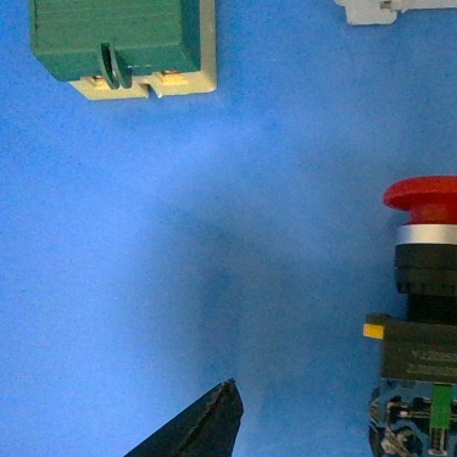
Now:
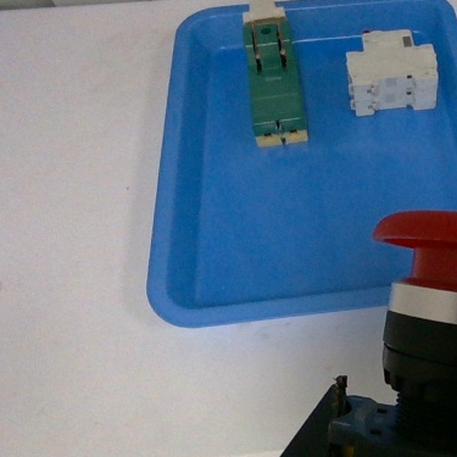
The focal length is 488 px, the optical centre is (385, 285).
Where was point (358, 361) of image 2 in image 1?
out of view
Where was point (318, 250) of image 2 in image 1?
hidden
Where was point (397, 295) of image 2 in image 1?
moved
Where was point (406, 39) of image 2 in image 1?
out of view
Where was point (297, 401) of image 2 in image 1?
out of view
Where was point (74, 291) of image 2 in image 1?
out of view
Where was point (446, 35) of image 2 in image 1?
out of view
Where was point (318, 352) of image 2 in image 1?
out of view
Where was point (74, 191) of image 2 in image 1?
out of view
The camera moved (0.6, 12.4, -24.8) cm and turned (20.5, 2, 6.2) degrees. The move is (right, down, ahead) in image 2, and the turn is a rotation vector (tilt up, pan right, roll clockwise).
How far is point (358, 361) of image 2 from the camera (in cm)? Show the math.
Match in image 1: out of view, so can't triangulate
Depth ≈ 33.7 cm
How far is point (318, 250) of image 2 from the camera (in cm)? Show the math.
Match in image 1: hidden, so can't triangulate
Depth ≈ 37.5 cm
